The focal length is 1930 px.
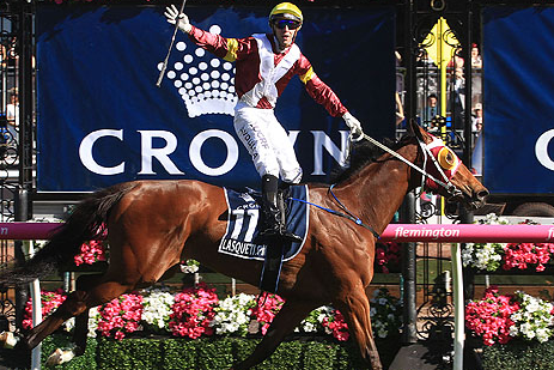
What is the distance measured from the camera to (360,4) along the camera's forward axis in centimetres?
1562

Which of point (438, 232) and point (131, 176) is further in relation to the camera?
point (131, 176)

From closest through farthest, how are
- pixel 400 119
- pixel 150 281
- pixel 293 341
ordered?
pixel 150 281
pixel 293 341
pixel 400 119

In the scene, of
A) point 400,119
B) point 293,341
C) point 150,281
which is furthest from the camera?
point 400,119

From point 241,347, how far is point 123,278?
2701mm

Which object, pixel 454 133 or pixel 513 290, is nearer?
pixel 454 133

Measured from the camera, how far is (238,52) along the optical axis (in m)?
13.0

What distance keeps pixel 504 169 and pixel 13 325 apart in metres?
4.20

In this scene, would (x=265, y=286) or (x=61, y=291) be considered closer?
(x=265, y=286)

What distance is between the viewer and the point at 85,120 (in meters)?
15.7

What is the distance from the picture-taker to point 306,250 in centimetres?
1254

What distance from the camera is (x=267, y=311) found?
15.0m

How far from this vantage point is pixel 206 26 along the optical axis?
15703mm

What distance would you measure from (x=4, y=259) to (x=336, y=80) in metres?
3.92

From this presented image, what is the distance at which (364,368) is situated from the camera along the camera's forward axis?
1493 cm

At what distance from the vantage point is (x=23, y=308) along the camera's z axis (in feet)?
50.2

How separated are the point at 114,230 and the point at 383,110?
12.4ft

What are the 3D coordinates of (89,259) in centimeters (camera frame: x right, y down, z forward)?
(-147, 58, 1503)

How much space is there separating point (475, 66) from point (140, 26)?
8.52 meters

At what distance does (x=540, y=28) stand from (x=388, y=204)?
331 centimetres

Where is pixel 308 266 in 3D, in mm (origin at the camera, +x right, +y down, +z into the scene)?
(203, 531, 12573)

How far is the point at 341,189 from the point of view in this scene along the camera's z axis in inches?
514

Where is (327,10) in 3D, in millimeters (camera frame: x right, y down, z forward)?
(408, -1418, 15645)
